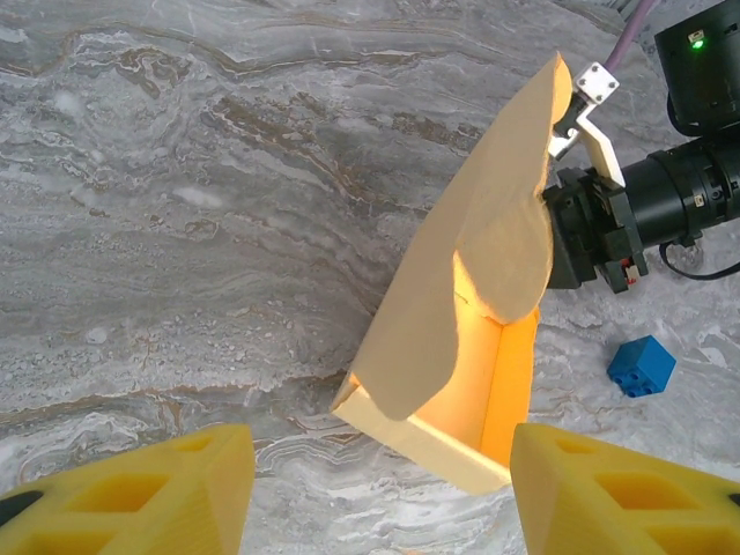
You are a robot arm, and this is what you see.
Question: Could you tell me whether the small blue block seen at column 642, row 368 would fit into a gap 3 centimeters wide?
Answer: no

